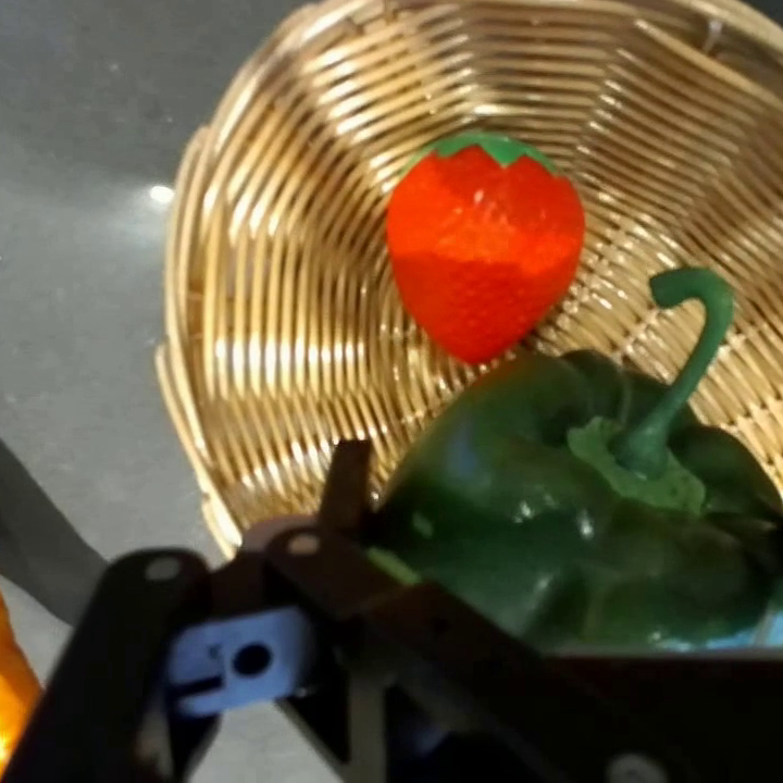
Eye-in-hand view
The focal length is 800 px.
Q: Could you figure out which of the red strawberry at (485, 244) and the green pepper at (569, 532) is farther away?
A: the red strawberry
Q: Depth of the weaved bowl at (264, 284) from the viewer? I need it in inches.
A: It's roughly 7.4 in from the lens.
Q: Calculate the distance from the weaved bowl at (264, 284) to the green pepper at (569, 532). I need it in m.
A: Estimated: 0.095 m.
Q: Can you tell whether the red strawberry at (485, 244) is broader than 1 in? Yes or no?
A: Yes.
